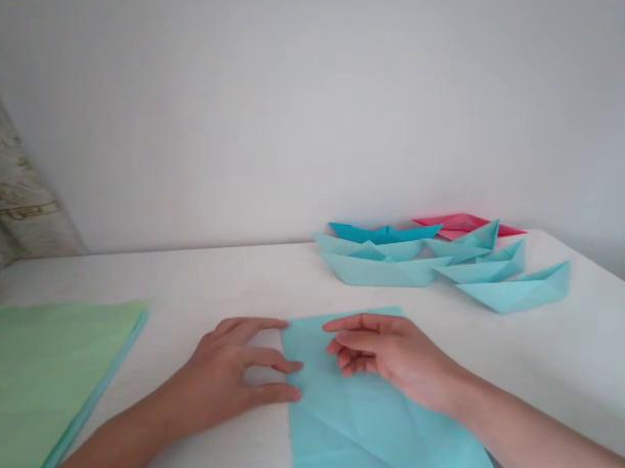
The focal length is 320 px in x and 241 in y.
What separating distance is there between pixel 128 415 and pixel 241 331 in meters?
0.112

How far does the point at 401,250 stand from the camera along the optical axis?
488 millimetres

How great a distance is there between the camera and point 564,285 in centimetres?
42.4

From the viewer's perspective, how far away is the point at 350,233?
54.8cm

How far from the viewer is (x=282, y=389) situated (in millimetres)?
307

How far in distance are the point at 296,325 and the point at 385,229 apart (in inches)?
10.69

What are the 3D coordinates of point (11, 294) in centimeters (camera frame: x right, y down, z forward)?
(-41.3, 10.8, 46.7)

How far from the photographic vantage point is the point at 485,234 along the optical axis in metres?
0.502

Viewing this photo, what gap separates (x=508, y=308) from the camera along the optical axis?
1.316ft

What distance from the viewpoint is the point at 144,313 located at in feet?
1.361

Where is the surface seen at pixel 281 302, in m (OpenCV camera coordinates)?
(-0.039, 0.116, 0.430)

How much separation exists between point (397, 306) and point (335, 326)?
0.348 ft

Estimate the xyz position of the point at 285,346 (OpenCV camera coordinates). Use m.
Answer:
(-0.029, 0.161, 0.366)

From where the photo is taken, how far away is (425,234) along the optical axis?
20.84 inches

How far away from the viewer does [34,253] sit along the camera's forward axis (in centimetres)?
50.3

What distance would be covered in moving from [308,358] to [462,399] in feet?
0.497
